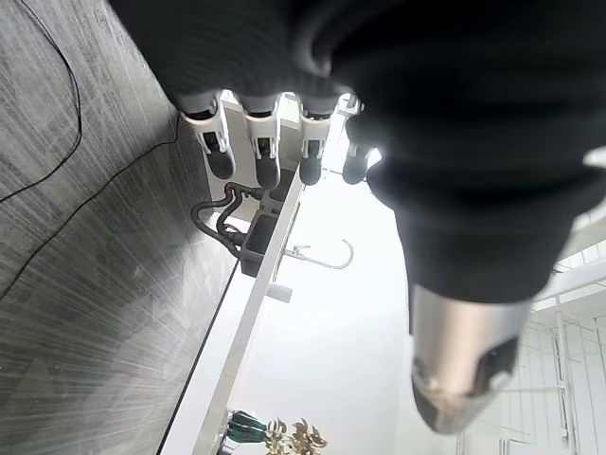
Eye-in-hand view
### Straight-line distance, point (581, 38) to point (320, 61) in metres? Roughly is fine. Just the number.
0.05

### Order point (131, 180) and point (380, 52) by distance to the camera: which is closest?
point (380, 52)

### How far away from the viewer does point (472, 354) sit in metres? Roughly is fine. Just the number.
0.07

### Has point (315, 344) got more than 1.2 meters of space between it and the camera?
Yes.

### Camera-to-point (329, 112) range in metres? Roughly is fine. Just the number.
0.13

### which is nearer, point (581, 38) or point (320, 61)
point (581, 38)

